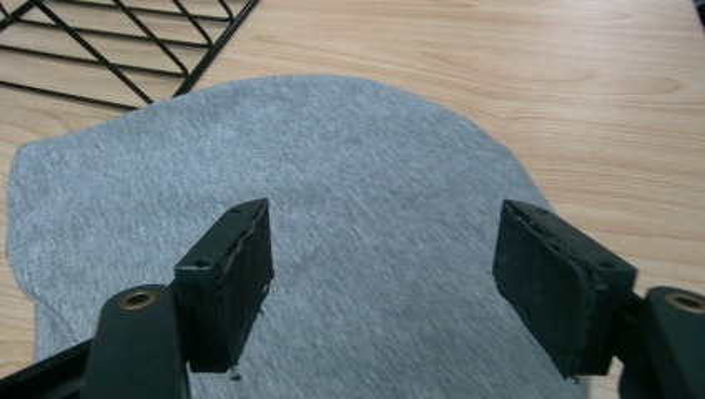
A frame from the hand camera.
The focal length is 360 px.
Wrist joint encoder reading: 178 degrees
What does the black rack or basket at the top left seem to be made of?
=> It seems to be made of metal wire with a black finish.
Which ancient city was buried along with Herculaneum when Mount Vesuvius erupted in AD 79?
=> Pompeii
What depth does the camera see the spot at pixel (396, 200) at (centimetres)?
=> 16.4 centimeters from the camera.
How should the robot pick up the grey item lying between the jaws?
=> Pinch a fold of it gently and lift it straight up.
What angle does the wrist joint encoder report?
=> The wrist joint encoder reports 178 degrees.
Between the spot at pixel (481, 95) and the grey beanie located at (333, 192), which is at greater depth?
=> The spot at pixel (481, 95), by depth.
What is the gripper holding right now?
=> Nothing, the jaws are open
